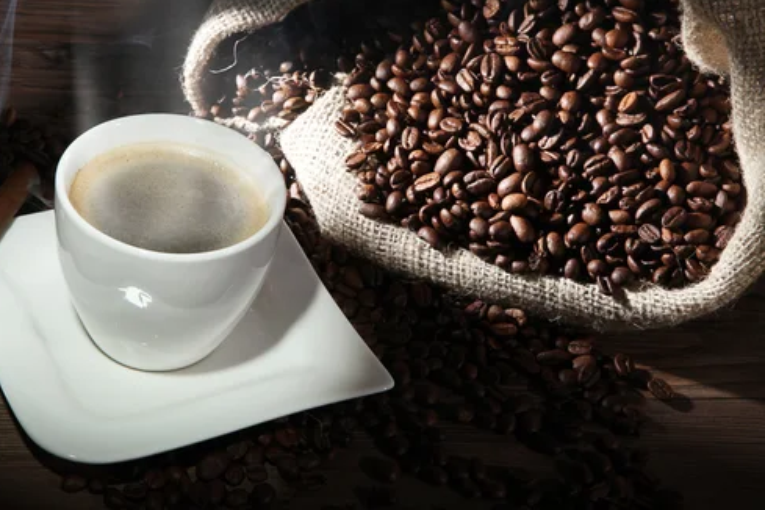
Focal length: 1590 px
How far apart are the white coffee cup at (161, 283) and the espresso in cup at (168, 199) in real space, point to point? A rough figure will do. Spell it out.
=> Four centimetres
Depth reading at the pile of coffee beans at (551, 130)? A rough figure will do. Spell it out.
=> Sixty centimetres
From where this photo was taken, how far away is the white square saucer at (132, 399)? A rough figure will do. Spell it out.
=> Fifty-four centimetres
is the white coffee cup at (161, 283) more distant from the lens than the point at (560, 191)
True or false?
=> False
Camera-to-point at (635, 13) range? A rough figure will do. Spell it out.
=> Sixty-one centimetres
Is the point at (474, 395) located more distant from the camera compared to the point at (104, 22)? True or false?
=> False
